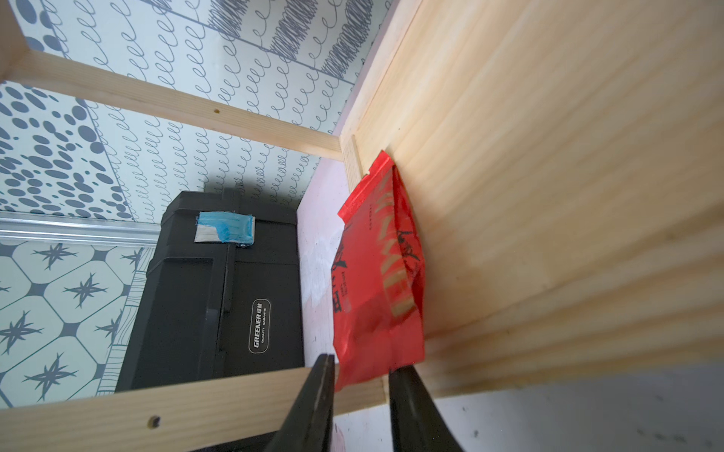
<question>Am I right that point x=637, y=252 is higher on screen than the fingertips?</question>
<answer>yep</answer>
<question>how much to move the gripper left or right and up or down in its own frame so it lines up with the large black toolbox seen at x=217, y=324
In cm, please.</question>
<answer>left by 15.9, down by 13.4</answer>
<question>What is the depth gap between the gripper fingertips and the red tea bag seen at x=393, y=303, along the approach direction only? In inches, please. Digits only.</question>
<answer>0.2</answer>
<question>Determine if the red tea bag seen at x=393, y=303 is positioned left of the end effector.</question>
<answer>nope</answer>
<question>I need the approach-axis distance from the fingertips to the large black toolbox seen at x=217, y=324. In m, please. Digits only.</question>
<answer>0.141</answer>
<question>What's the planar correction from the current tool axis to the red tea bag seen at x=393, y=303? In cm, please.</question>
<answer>right by 1.2, up by 2.4</answer>
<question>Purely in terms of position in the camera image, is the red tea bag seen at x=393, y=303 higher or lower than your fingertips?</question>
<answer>higher</answer>
